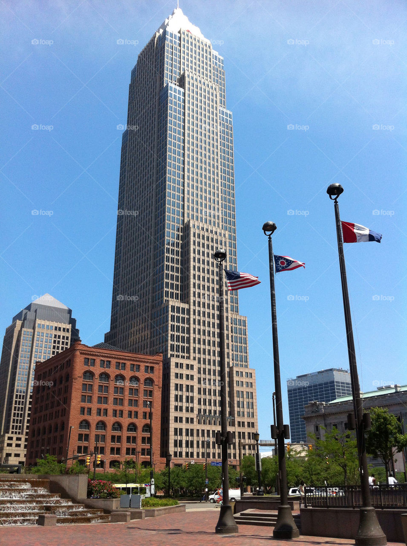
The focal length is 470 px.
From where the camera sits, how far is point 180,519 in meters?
32.0

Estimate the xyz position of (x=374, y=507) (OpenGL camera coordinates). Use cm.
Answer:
(710, -970, -1967)

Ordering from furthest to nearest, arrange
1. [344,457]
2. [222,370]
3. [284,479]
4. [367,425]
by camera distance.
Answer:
[344,457] > [222,370] > [284,479] > [367,425]

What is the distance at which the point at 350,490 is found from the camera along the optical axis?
816 inches

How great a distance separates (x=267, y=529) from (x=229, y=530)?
3058 mm

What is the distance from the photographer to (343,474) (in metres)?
61.1

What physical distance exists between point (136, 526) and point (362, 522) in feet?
49.2

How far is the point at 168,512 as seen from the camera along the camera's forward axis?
3756 centimetres

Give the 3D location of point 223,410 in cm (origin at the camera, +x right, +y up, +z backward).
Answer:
(107, -750, -2592)

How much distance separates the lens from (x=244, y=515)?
28.5m

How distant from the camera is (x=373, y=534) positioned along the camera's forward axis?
1600 cm

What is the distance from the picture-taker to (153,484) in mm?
67938

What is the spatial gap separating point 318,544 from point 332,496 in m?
4.40

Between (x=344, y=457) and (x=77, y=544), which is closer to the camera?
(x=77, y=544)

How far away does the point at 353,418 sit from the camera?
59.6ft

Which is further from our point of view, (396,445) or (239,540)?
(396,445)

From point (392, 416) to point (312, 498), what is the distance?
52.6 m

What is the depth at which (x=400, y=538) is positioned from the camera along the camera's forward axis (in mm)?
18016

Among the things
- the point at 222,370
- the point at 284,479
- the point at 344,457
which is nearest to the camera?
the point at 284,479

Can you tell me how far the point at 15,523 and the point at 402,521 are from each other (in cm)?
1929

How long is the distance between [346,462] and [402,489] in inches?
1635

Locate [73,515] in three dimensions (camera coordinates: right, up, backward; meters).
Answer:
(-7.55, -14.09, -27.58)
